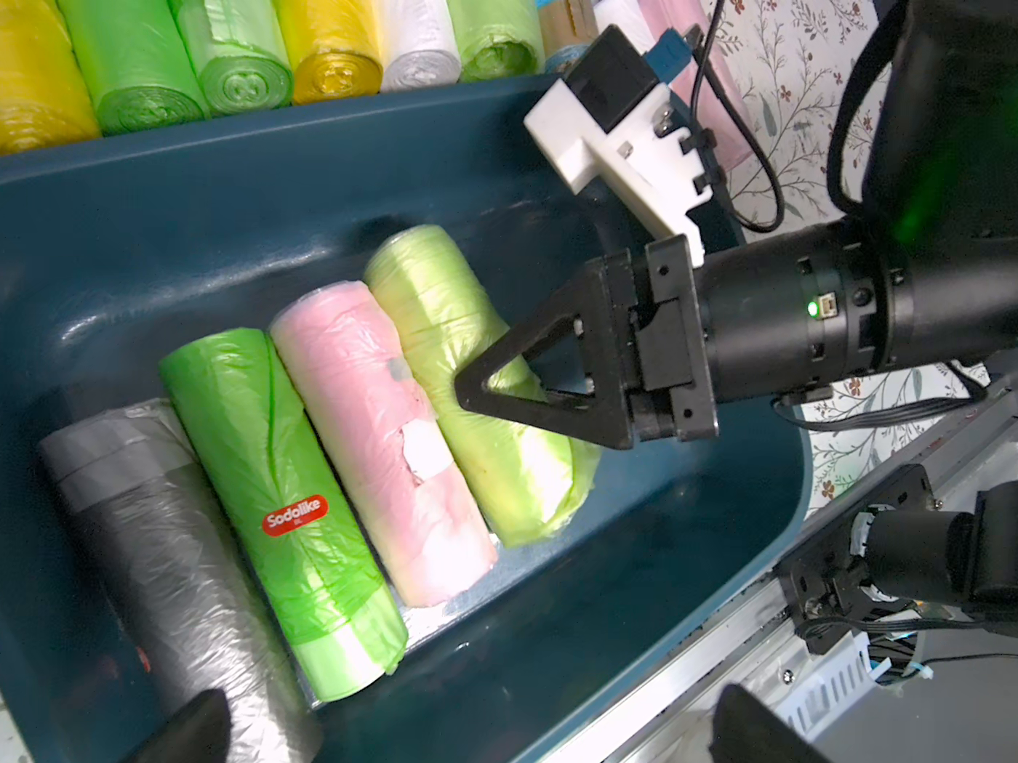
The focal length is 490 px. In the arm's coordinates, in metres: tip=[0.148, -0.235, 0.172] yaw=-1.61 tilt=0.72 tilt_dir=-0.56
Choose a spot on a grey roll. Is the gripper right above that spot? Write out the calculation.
Grey roll: pixel (150, 525)
Spot straight below the gripper: (356, 606)
Gap right in the picture ≈ -0.073 m
Gap up in the picture ≈ 0.031 m
Picture right, in the arm's axes = (cos(yaw), sin(yaw)) = (cos(-1.61), sin(-1.61)) = (-0.039, -0.999)
Picture up, in the arm's axes = (-sin(yaw), cos(yaw)) = (0.999, -0.039)
Move = gap right × picture right + gap up × picture up = -0.073 × (-0.039, -0.999) + 0.031 × (0.999, -0.039) = (0.034, 0.072) m
New position = tip + move = (0.148, -0.235) + (0.034, 0.072) = (0.182, -0.163) m
Distance to move = √(0.034² + 0.072²) = 0.080 m
Lined up (within 0.02 m)? 0.080 ≥ 0.02, so no
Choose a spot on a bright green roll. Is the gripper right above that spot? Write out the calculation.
Bright green roll: pixel (528, 470)
Spot straight below the gripper: (356, 606)
Gap right in the picture ≈ 0.070 m
Gap up in the picture ≈ 0.052 m
Picture right, in the arm's axes = (cos(yaw), sin(yaw)) = (cos(-1.61), sin(-1.61)) = (-0.039, -0.999)
Picture up, in the arm's axes = (-sin(yaw), cos(yaw)) = (0.999, -0.039)
Move = gap right × picture right + gap up × picture up = 0.070 × (-0.039, -0.999) + 0.052 × (0.999, -0.039) = (0.049, -0.072) m
New position = tip + move = (0.148, -0.235) + (0.049, -0.072) = (0.197, -0.307) m
Distance to move = √(0.049² + (-0.072)²) = 0.087 m
Lined up (within 0.02 m)? 0.087 ≥ 0.02, so no
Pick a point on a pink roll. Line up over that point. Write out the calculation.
Pink roll: pixel (334, 334)
Spot straight below the gripper: (356, 606)
Gap right in the picture ≈ -0.013 m
Gap up in the picture ≈ 0.102 m
Picture right, in the arm's axes = (cos(yaw), sin(yaw)) = (cos(-1.61), sin(-1.61)) = (-0.039, -0.999)
Picture up, in the arm's axes = (-sin(yaw), cos(yaw)) = (0.999, -0.039)
Move = gap right × picture right + gap up × picture up = -0.013 × (-0.039, -0.999) + 0.102 × (0.999, -0.039) = (0.102, 0.009) m
New position = tip + move = (0.148, -0.235) + (0.102, 0.009) = (0.250, -0.226) m
Distance to move = √(0.102² + 0.009²) = 0.102 m
Already lined up (within 0.02 m)? 0.102 ≥ 0.02, so no
